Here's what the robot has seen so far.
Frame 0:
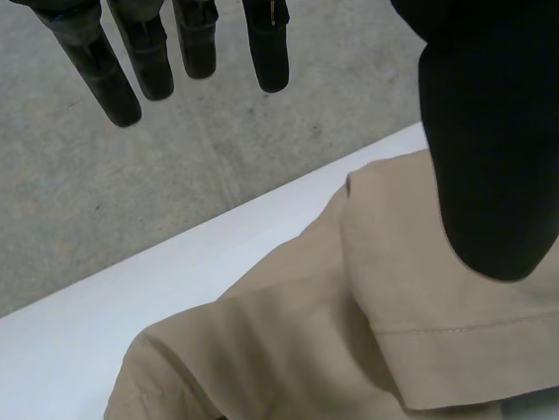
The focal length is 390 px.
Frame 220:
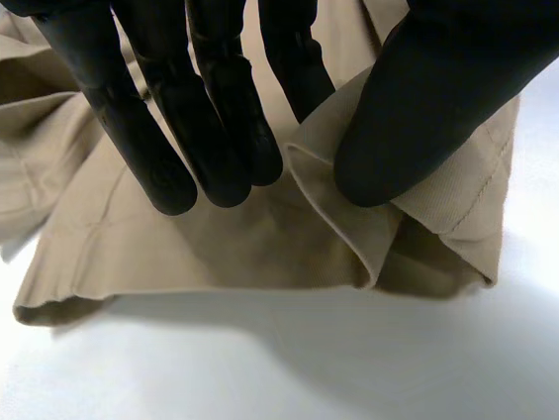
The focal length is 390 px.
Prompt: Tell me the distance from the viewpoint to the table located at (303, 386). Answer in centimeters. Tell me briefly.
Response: Maybe 14.5 centimeters.

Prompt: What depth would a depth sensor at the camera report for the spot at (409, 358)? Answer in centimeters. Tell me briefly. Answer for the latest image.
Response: Close to 13.8 centimeters.

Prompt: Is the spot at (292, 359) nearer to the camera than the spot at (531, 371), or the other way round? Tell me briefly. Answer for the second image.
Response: Pretty sure it's the spot at (531, 371).

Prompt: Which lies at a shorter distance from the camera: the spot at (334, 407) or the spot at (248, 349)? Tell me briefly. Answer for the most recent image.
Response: The spot at (334, 407), by the look of it.

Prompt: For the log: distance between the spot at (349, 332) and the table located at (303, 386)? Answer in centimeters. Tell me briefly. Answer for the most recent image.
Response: It comes to 2.6 centimeters.

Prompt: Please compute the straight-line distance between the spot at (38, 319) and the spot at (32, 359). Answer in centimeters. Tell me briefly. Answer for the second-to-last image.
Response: That's roughly 10.8 centimeters.

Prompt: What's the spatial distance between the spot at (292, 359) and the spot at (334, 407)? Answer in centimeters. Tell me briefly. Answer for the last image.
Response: My estimate is 2.3 centimeters.

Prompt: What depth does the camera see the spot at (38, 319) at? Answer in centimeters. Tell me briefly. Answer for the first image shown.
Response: It's 54.5 centimeters away.

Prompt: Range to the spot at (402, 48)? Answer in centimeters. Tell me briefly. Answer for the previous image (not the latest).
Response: Estimated at 81.1 centimeters.

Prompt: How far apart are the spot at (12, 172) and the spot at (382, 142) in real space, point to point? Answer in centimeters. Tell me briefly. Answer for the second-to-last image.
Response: My estimate is 66.3 centimeters.

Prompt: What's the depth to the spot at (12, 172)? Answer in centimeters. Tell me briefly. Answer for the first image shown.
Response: It's roughly 58.1 centimeters from the lens.

